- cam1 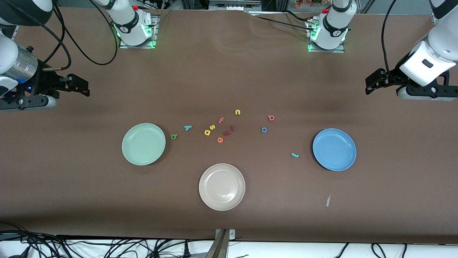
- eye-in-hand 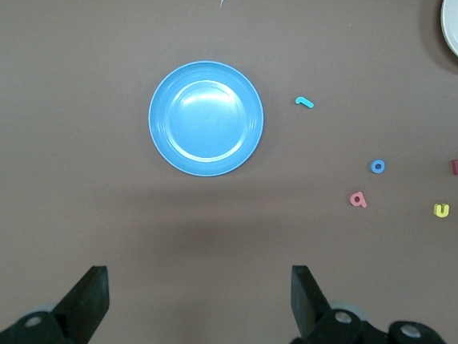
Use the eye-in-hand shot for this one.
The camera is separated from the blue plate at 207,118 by 55.0 cm.
